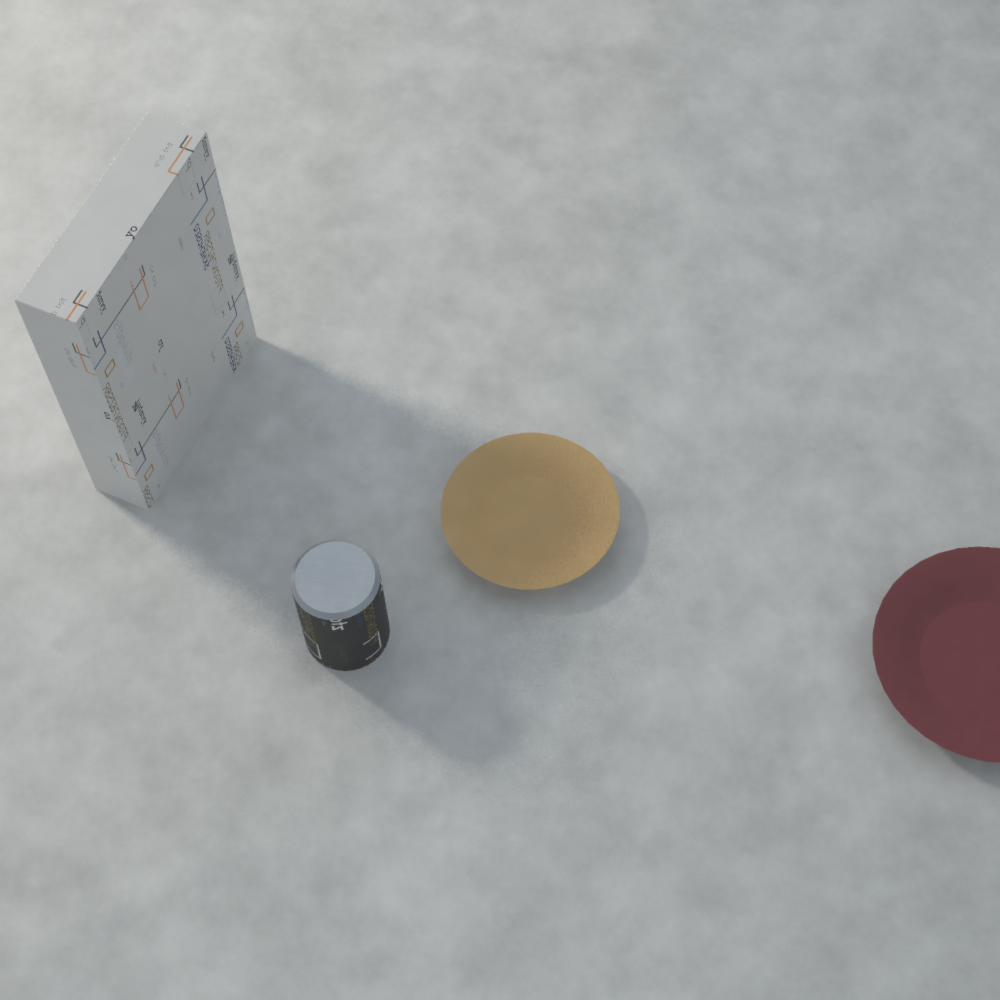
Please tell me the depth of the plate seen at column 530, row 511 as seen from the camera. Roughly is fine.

roughly 1.7 metres

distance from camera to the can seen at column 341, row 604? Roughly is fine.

roughly 1.5 metres

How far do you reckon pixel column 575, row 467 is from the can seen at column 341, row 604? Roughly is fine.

roughly 0.3 metres

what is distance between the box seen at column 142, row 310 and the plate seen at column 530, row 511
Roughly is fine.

roughly 0.4 metres

